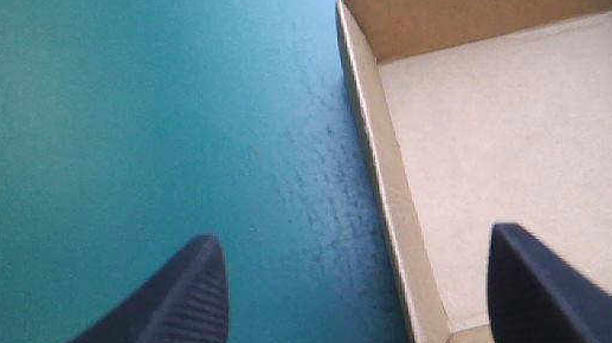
**Question:** Advance the TCP 120 millimeters along its approach direction: would it remain short of the box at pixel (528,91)?
**Answer:** Yes.

**Question:** For the next grasp on the box, shift left or shift right?
**Answer:** Right.

